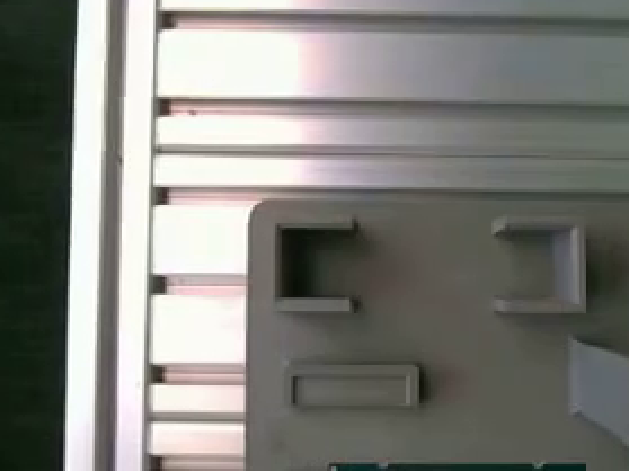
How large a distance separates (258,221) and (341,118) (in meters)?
0.060

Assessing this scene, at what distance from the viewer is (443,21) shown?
15.92 inches

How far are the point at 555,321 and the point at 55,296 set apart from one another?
998mm

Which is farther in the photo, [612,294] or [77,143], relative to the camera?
[77,143]

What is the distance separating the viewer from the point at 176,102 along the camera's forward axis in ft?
1.359

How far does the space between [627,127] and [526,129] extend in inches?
1.82

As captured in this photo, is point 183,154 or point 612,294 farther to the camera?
point 183,154

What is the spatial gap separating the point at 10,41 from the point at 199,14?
974 mm

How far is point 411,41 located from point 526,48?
52 millimetres

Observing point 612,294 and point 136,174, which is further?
point 136,174

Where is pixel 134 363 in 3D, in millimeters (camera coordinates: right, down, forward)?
(-79, 57, 408)

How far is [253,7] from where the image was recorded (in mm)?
411

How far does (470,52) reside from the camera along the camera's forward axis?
1.316ft

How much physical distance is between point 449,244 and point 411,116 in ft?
0.201

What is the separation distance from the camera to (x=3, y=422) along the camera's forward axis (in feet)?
4.158

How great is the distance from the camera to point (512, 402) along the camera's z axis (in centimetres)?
38.6

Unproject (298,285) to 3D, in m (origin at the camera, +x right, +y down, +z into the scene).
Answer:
(-0.006, 0.022, 0.397)

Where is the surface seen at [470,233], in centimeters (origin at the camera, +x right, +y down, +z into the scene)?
(6.9, -0.1, 39.2)

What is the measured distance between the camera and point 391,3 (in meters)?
0.405

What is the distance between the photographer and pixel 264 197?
0.409 meters

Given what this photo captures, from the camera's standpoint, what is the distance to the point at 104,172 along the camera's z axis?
1.353ft
